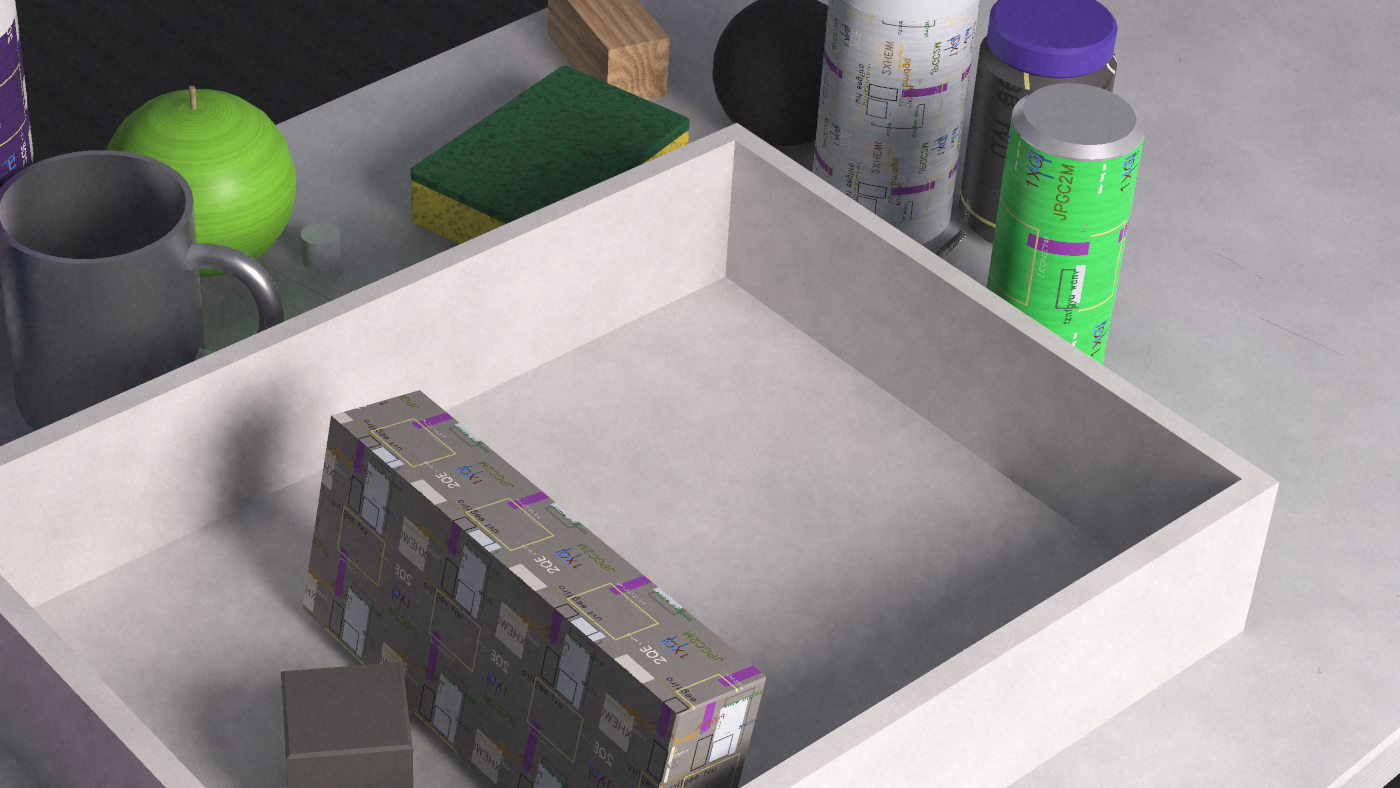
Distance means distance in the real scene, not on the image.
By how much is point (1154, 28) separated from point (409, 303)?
19.65 inches

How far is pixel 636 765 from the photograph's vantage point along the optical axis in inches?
35.19

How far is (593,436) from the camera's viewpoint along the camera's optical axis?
3.682 ft

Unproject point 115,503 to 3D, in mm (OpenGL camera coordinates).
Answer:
(-219, -41, -1028)

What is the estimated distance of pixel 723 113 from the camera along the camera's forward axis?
1.323 m

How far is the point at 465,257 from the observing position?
109.2 centimetres

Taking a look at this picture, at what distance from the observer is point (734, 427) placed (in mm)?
1131

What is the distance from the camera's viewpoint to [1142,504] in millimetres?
1058

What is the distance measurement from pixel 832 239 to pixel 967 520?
135mm

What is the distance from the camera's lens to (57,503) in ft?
3.306

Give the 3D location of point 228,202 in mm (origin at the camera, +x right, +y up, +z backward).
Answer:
(-198, 80, -1152)

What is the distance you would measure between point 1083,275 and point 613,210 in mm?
195

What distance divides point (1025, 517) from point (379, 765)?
0.303 metres

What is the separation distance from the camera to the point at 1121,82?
4.474 feet

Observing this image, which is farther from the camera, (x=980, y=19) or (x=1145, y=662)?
(x=980, y=19)

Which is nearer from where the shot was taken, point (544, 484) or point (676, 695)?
point (676, 695)

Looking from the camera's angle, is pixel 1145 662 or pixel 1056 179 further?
pixel 1056 179
